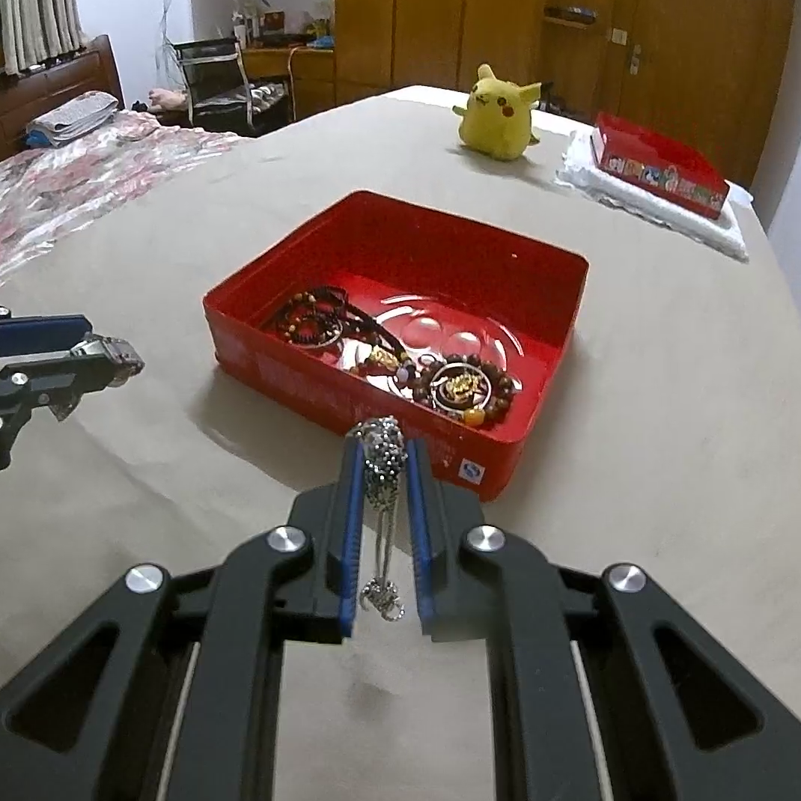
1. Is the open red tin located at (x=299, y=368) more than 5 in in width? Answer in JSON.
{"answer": true}
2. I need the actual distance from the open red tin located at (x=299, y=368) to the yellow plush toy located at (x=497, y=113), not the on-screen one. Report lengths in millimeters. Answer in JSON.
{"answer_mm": 592}
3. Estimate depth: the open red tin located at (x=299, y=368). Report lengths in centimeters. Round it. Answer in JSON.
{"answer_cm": 30}
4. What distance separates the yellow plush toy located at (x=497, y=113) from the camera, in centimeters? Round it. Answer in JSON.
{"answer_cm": 67}
